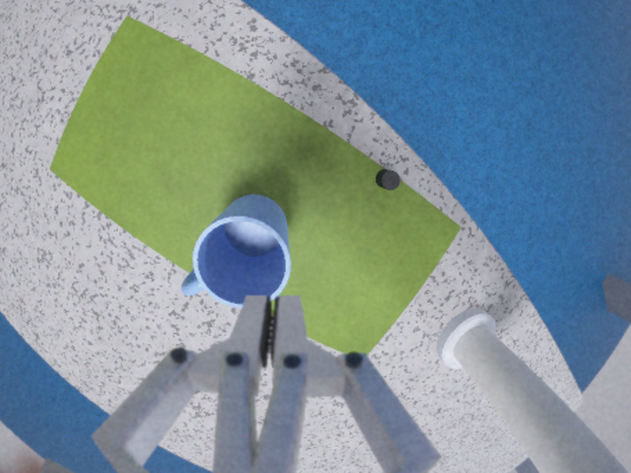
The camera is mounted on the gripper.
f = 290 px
- What is the direct line distance between the spot at pixel [420, 135] and the spot at pixel [261, 221] (cm)? A rough figure will do. Tell me briefly.
- It comes to 121 centimetres.
- What is the direct line distance between the cap at [387, 179] and the mug at [241, 253] (cm)? A rough figure will do. Tell me briefly.
- It comes to 16 centimetres.
- What is the direct line distance between the spot at pixel [82, 364] and the spot at pixel [407, 250] (cm)? A rough figure will do. Tell me briefly.
- It comes to 48 centimetres.
- What is the direct line distance between the spot at pixel [211, 344] and the spot at pixel [352, 294] (cm)? A rough figure will do. Tell me briefly.
- It comes to 18 centimetres.
- Could you check if the mug at [241, 253] is closer to the camera than 20 centimetres?
- No
- Can you tell how far the cap at [387, 179] is from the camera (cm)? A rough figure will do. Tell me briefly.
- I'd estimate 27 centimetres.
